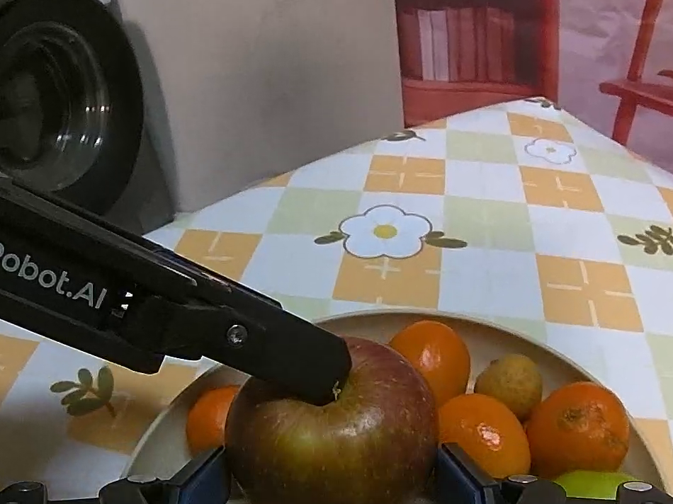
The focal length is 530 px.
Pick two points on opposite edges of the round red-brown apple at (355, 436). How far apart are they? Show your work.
Physical size ~ 5.5 cm
Opposite edges: (240, 486), (434, 402)
Size in the image = sqrt((434 - 240)**2 + (486 - 402)**2) = 211 px
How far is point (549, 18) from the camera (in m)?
0.541
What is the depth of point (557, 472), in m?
0.161
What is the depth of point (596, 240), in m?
0.293
